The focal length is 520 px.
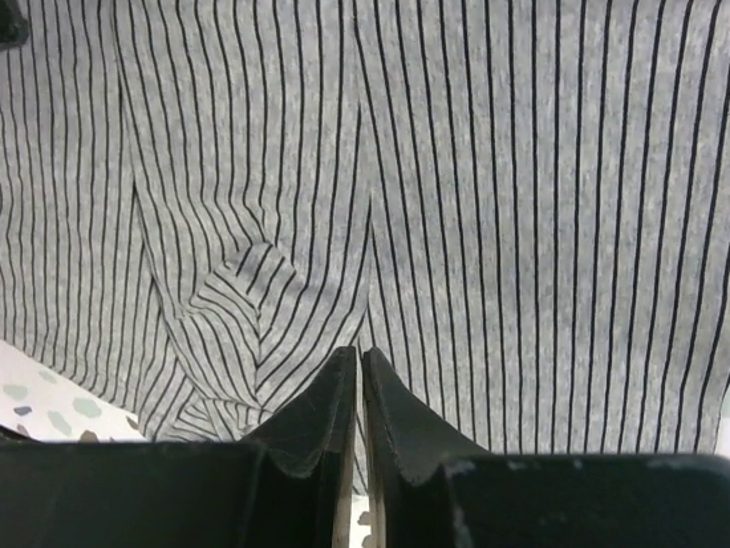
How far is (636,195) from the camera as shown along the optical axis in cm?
15.7

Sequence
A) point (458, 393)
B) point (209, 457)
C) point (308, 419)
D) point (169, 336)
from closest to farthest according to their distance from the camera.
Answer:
1. point (209, 457)
2. point (308, 419)
3. point (458, 393)
4. point (169, 336)

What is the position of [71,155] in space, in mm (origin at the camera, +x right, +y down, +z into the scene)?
(-119, -48, 211)

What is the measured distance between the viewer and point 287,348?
0.218 meters

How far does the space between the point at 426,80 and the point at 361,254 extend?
0.210 ft

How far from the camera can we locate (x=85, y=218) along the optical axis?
0.224 m

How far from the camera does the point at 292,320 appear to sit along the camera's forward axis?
0.695 ft

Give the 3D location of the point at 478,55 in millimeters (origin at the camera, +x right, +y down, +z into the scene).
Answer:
(33, -63, 153)

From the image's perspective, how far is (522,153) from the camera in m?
0.162

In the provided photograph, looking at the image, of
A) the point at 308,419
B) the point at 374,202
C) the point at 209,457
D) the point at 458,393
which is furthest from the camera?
the point at 458,393

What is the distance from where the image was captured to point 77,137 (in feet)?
0.675

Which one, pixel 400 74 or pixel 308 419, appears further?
pixel 400 74

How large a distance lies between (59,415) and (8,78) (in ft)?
0.618

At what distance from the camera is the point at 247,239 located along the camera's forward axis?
0.667 feet

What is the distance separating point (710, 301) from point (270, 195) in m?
0.152

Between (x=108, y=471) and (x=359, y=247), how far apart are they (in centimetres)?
16.1

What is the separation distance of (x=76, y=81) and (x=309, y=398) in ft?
0.545

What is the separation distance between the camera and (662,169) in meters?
0.152

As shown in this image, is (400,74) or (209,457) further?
(400,74)

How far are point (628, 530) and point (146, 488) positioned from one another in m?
0.029

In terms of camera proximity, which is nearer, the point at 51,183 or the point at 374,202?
the point at 374,202

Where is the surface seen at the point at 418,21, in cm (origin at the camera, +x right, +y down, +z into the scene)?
(1.6, -7.3, 15.4)

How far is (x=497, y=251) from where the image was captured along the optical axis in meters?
0.178
